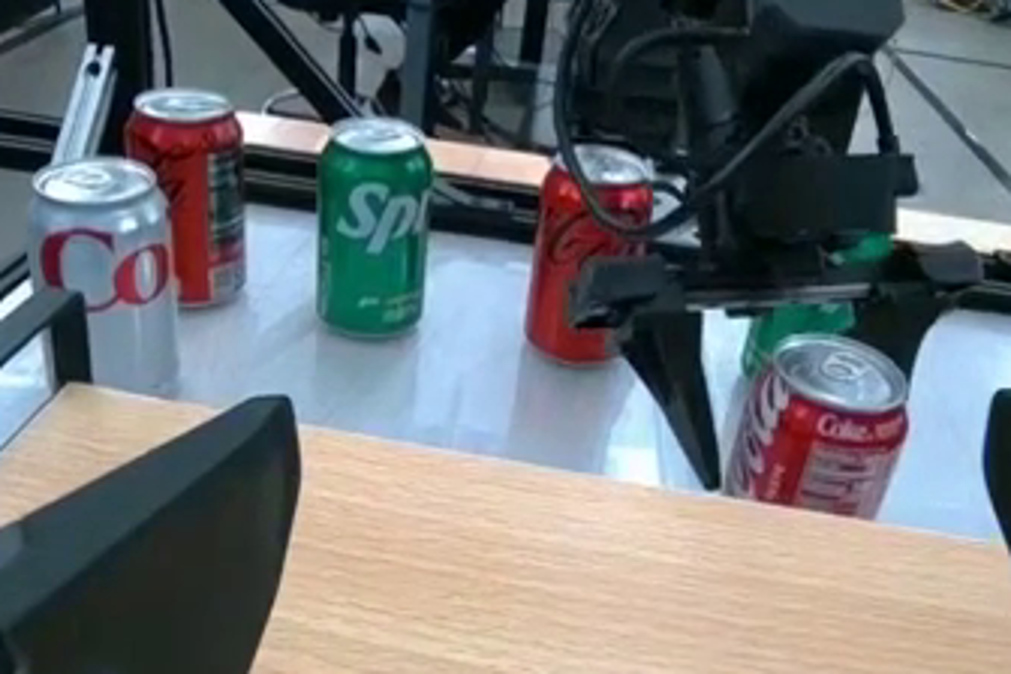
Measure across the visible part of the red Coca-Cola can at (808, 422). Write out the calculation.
Real span ≈ 6.0 cm
Edges: (750, 403), (898, 453)
Span in the image = √((898 - 750)² + (453 - 403)²) = 156 px
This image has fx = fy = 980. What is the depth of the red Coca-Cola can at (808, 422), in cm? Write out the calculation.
Distance from the camera = focal length × real span / span in the image = 980 × 6.0 / 156 = 37.7 cm
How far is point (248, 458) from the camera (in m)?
0.09
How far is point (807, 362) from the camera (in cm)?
39.1
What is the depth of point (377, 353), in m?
0.59
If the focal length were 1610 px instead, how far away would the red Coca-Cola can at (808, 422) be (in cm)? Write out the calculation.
Distance from the camera = focal length × real span / span in the image = 1610 × 6.0 / 156 = 61.9 cm
